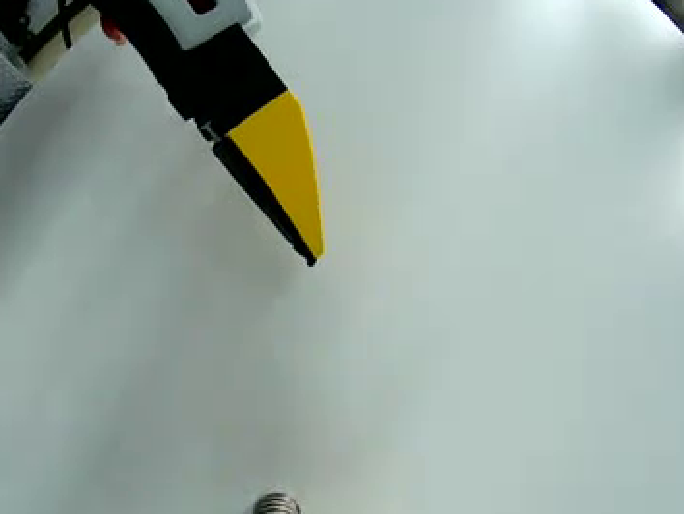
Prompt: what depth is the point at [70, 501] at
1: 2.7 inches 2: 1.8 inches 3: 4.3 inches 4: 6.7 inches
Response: 3

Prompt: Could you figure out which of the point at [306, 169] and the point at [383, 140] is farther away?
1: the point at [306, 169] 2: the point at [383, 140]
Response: 2

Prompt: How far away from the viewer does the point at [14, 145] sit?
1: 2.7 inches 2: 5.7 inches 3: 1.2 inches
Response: 2

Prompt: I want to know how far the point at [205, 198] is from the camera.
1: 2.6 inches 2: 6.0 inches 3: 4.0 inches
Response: 2

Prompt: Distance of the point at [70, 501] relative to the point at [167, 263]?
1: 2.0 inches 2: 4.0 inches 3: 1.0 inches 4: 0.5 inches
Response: 2

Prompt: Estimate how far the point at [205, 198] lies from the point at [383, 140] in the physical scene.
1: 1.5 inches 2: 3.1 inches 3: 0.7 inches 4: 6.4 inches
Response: 2

